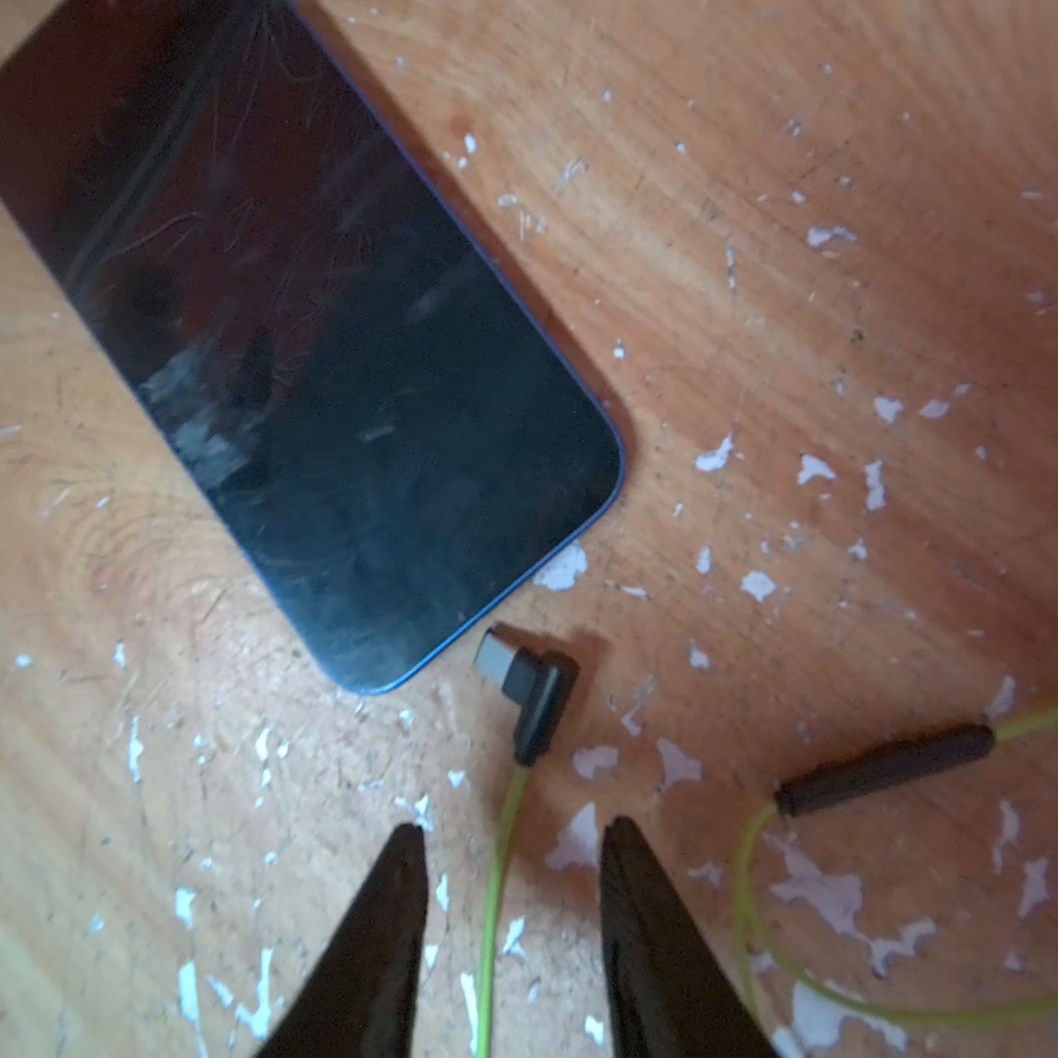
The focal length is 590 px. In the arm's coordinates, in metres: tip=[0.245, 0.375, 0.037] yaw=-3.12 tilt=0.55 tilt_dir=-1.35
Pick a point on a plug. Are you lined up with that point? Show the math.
Plug: pixel (537, 677)
Where the gripper would land: (533, 806)
Offset right in the image ≈ 0.001 m
Offset up in the image ≈ 0.024 m
Image right, in the arm's axes = (cos(yaw), sin(yaw)) = (cos(-3.12), sin(-3.12)) = (-1.000, -0.022)
Image up, in the arm's axes = (-sin(yaw), cos(yaw)) = (0.022, -1.000)
Move = offset right × image right + offset up × image up = 0.001 × (-1.000, -0.022) + 0.024 × (0.022, -1.000) = (0.000, -0.024) m
Goal = tip + move = (0.245, 0.375) + (0.000, -0.024) = (0.245, 0.351) m
Length of the move = √(0.000² + (-0.024)²) = 0.024 m
Lined up (within 0.02 m)? 0.024 ≥ 0.02, so no
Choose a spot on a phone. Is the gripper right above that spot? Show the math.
Phone: pixel (384, 428)
Where the gripper would land: (533, 806)
Offset right in the image ≈ -0.030 m
Offset up in the image ≈ 0.069 m
Image right, in the arm's axes = (cos(yaw), sin(yaw)) = (cos(-3.12), sin(-3.12)) = (-1.000, -0.022)
Image up, in the arm's axes = (-sin(yaw), cos(yaw)) = (0.022, -1.000)
Move = offset right × image right + offset up × image up = -0.030 × (-1.000, -0.022) + 0.069 × (0.022, -1.000) = (0.032, -0.068) m
Goal = tip + move = (0.245, 0.375) + (0.032, -0.068) = (0.277, 0.307) m
Length of the move = √(0.032² + (-0.068)²) = 0.075 m
Lined up (within 0.02 m)? 0.075 ≥ 0.02, so no
